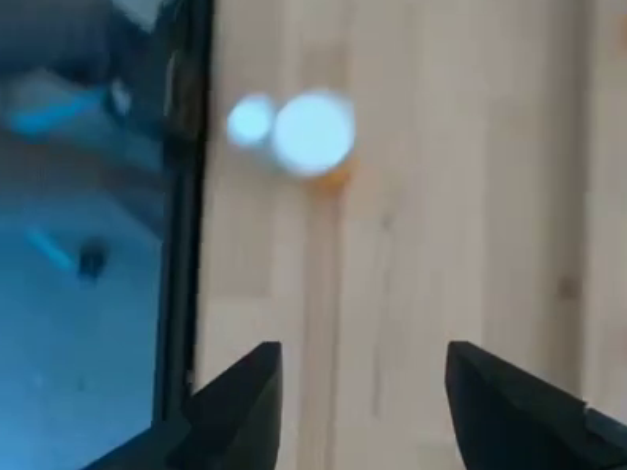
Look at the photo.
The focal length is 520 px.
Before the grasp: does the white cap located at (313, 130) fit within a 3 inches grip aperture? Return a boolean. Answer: true
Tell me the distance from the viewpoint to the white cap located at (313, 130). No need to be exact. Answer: It's about 11 inches away.
